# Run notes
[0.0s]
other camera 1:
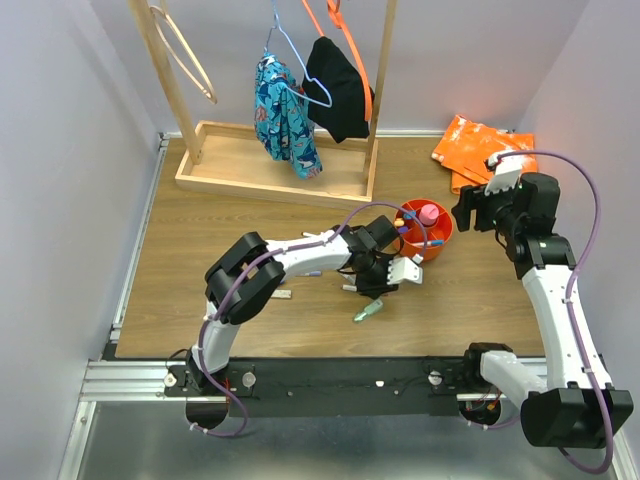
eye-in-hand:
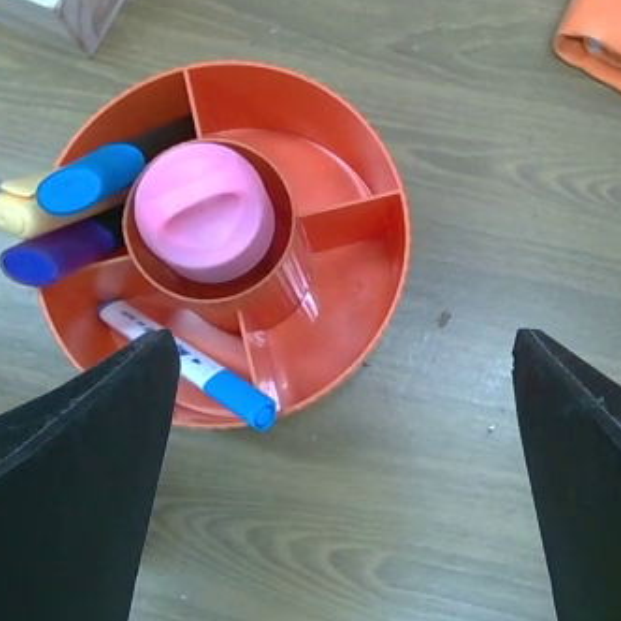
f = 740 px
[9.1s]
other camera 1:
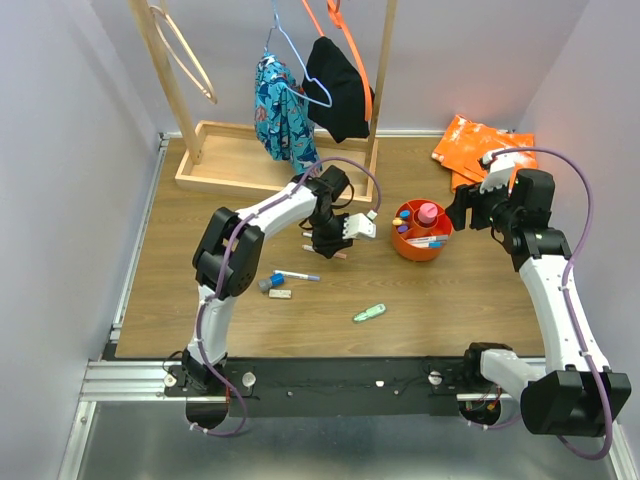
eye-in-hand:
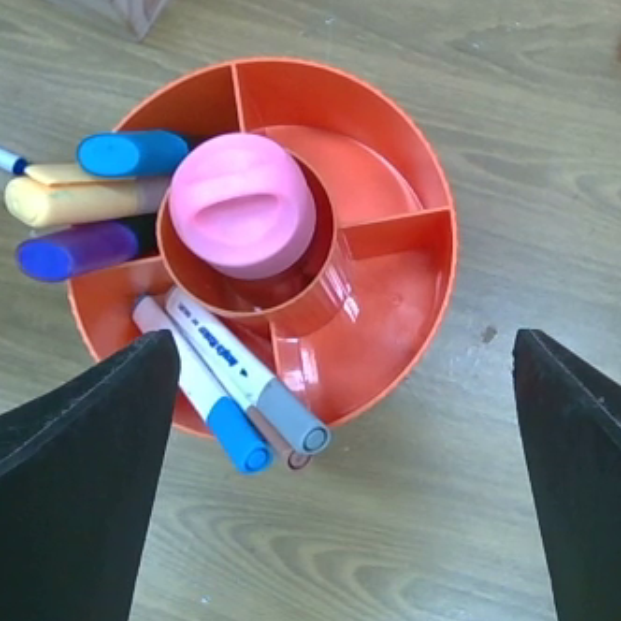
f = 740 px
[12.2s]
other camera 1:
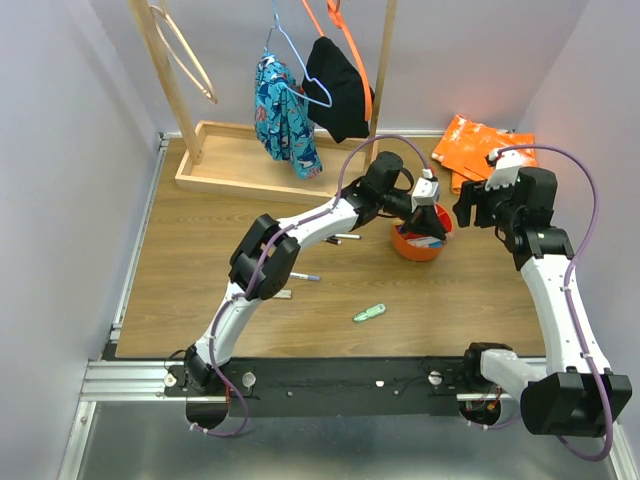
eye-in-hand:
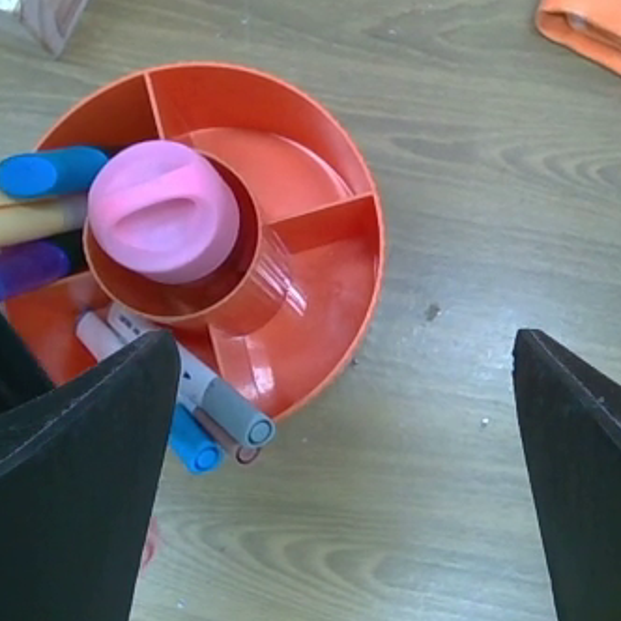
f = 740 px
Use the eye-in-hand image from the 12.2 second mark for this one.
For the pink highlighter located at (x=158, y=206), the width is 4.7 centimetres.
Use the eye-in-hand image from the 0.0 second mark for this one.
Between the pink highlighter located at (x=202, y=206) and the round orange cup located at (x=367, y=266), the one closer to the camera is the pink highlighter.
